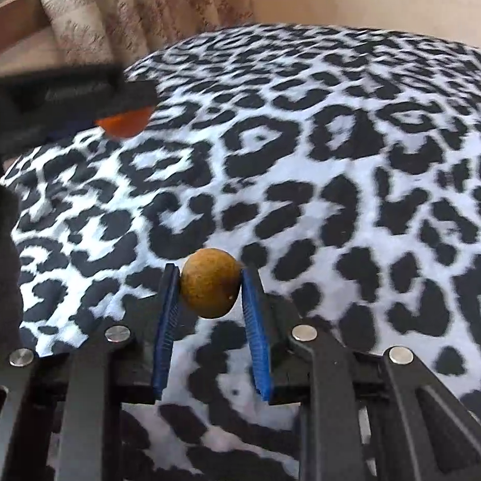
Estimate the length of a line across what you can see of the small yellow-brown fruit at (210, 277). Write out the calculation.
Real size ~ 2.8 cm
Endpoints: (206, 318), (213, 248)
Size in the image = sqrt((213 - 206)**2 + (318 - 248)**2) = 70 px
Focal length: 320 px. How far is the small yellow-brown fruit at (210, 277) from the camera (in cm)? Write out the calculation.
Depth = focal length * real size / size in the image = 320 * 2.8 / 70 = 12.8 cm
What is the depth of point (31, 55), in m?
0.665
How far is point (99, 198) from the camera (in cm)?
26.6
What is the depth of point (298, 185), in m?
0.225
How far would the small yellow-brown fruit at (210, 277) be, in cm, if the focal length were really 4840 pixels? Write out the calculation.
Depth = focal length * real size / size in the image = 4840 * 2.8 / 70 = 193.6 cm
